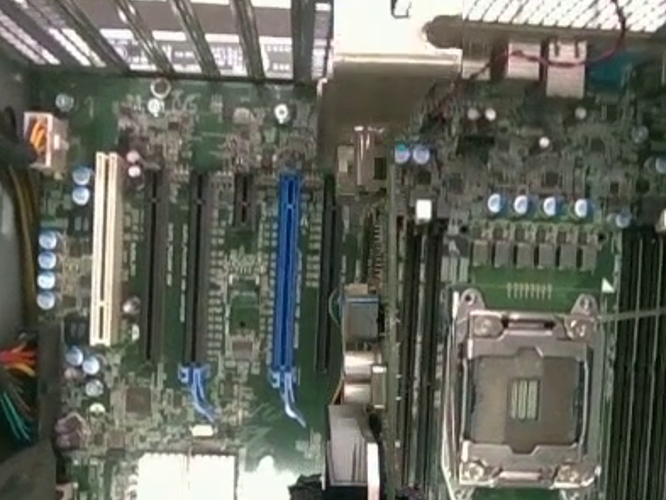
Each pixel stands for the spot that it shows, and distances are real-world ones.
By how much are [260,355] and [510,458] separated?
0.420 feet

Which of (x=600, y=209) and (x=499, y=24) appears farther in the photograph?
(x=600, y=209)

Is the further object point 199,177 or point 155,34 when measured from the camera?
point 199,177

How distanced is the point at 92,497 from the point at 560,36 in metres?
0.29

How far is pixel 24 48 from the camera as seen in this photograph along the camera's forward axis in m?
0.28

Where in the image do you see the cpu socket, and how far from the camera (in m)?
(522, 397), 0.313 m

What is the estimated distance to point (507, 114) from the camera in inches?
12.56

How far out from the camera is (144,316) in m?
0.30

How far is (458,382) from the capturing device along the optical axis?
31.1cm

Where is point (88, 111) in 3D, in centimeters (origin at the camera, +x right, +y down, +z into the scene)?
(-11.2, -6.4, 31.0)

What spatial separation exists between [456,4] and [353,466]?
0.641ft

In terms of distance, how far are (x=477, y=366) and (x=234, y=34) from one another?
18.0 cm

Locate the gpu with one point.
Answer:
(356, 397)

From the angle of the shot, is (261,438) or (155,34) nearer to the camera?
(155,34)

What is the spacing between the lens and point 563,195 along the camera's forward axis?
0.32 meters

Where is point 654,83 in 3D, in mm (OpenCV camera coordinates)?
(151, -77, 318)

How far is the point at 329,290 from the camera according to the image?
31.0 centimetres

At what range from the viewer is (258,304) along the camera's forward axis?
31.0 cm

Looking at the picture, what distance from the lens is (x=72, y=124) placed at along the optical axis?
0.31 metres
